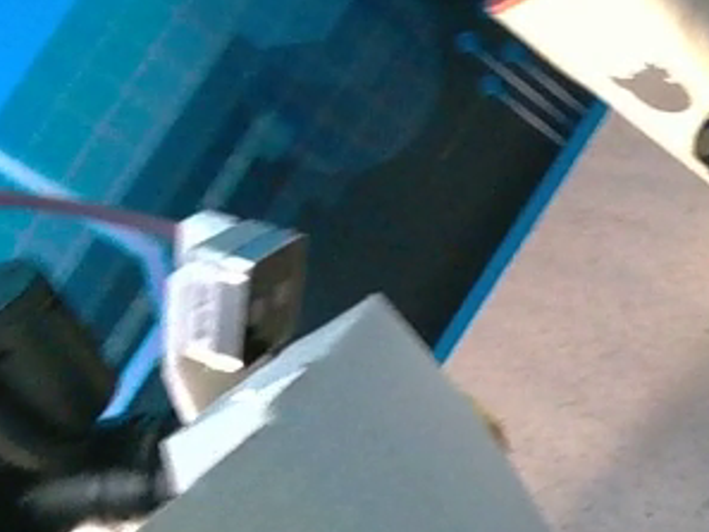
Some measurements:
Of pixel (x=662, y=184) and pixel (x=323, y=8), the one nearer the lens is pixel (x=662, y=184).
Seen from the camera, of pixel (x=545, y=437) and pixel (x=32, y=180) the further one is pixel (x=32, y=180).
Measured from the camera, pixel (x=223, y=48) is 81 cm away.
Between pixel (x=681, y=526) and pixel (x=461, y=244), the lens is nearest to pixel (x=681, y=526).
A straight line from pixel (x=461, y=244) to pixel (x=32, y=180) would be 37 cm long.
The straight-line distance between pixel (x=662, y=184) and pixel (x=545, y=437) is 21 cm.
